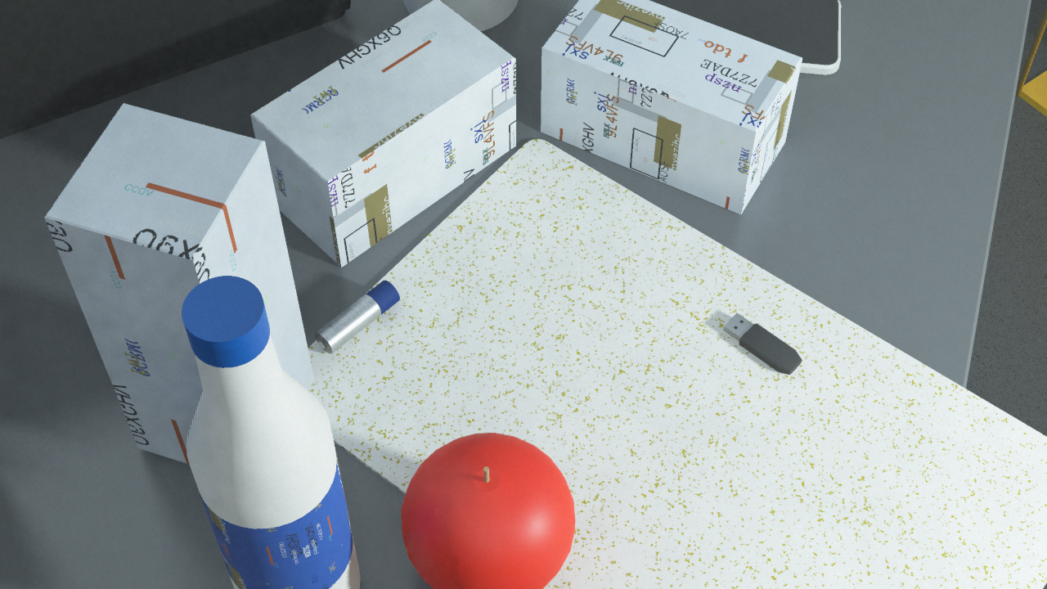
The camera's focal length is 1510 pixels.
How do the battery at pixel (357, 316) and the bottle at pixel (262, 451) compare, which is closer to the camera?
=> the bottle
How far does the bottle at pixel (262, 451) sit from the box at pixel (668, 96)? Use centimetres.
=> around 34.5 centimeters
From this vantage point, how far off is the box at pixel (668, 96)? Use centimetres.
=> around 83.4 centimeters
